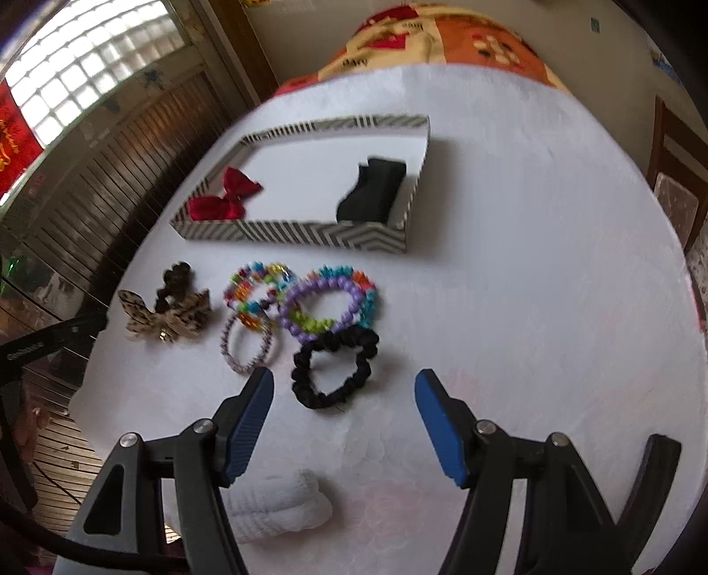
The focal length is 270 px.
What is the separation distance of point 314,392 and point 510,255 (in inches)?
8.17

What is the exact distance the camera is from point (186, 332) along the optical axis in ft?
0.827

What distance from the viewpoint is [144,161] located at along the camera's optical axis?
1.430 ft

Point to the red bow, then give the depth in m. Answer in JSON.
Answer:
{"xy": [224, 199], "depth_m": 0.331}

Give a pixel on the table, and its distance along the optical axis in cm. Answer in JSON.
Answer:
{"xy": [509, 221], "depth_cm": 22.6}

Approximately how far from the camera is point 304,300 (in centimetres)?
24.1

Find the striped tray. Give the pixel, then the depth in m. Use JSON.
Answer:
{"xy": [292, 230], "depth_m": 0.254}

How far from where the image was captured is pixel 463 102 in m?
0.315

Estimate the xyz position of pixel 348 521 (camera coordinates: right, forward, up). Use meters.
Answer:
(0.005, 0.145, -0.154)

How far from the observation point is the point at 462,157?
0.942 feet

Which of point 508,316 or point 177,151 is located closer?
point 508,316

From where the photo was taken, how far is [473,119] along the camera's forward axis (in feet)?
1.023

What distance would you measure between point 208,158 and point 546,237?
0.621 m

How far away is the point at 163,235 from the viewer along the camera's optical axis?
38.4 centimetres

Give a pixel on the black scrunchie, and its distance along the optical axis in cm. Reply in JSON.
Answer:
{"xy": [334, 367], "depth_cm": 20.5}

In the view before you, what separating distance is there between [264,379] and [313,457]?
0.106 metres

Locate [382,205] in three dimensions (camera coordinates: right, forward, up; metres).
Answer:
(0.036, 0.230, 0.086)

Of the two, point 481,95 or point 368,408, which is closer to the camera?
point 368,408

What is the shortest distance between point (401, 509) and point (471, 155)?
0.385 m

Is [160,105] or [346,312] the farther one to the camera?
[160,105]

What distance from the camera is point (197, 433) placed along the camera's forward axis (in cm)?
6.9
